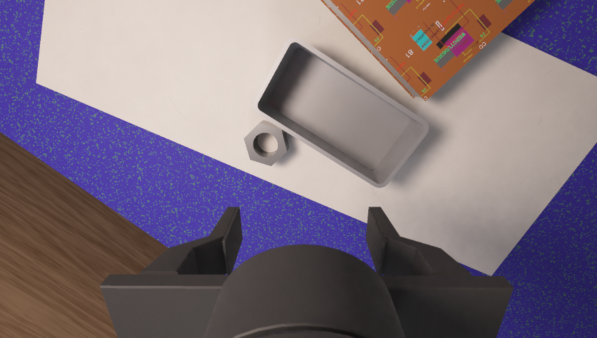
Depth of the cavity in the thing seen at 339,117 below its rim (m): 0.043 m
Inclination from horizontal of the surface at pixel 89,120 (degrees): 0°
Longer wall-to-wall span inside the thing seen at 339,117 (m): 0.129 m
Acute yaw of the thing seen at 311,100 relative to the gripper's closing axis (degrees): 32°
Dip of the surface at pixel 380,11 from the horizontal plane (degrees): 0°
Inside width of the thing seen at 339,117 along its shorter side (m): 0.062 m
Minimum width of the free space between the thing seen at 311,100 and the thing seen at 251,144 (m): 0.007 m
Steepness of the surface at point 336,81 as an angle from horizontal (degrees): 0°
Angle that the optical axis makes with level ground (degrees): 72°
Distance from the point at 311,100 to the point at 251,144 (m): 0.072 m
